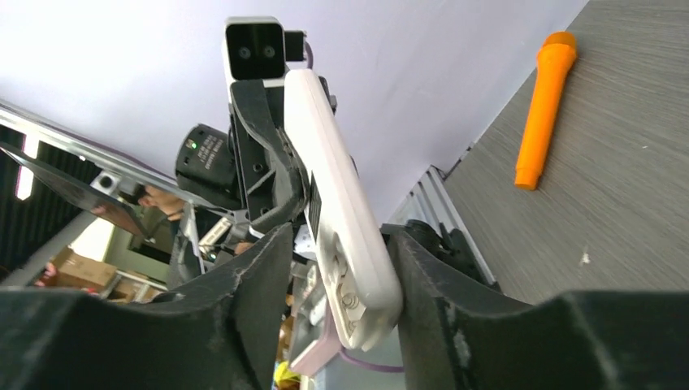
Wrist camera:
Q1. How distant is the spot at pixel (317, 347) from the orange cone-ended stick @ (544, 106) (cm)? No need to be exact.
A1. Estimated: 61 cm.

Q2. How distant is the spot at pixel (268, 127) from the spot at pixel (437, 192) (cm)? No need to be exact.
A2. Estimated: 53 cm.

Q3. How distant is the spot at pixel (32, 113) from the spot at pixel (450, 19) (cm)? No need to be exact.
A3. Estimated: 79 cm.

